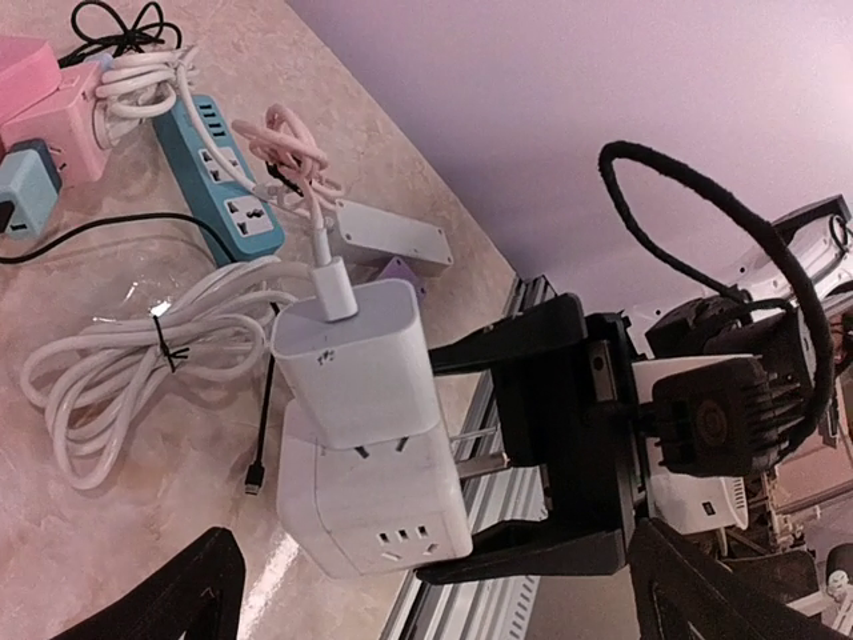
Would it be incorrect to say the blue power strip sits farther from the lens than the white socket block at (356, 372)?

No

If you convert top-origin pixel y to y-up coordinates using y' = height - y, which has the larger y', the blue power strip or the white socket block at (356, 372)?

The blue power strip

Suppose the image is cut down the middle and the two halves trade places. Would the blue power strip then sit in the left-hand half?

No

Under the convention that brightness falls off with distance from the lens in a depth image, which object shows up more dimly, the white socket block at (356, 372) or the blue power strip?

The blue power strip

